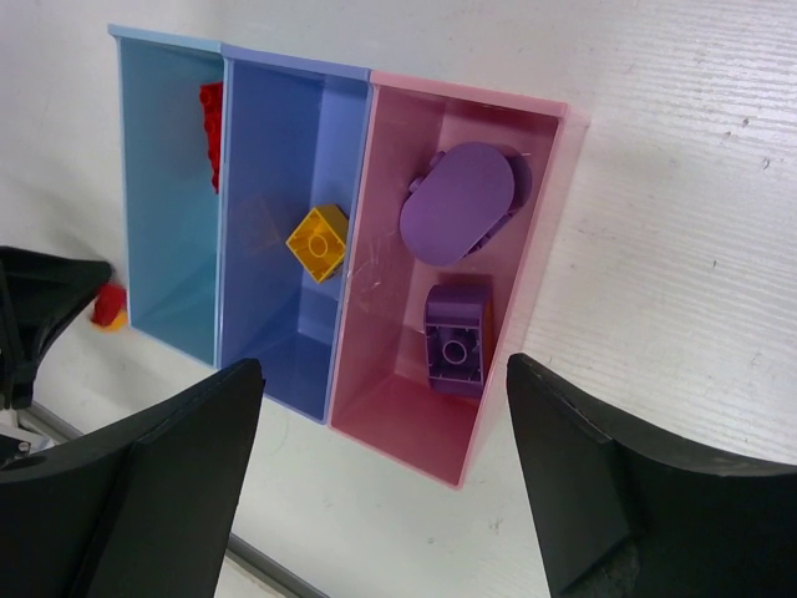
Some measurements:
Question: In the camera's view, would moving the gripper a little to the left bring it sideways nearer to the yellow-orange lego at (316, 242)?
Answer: Yes.

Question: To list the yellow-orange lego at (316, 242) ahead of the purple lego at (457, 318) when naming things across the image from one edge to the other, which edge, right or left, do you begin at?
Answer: Left.

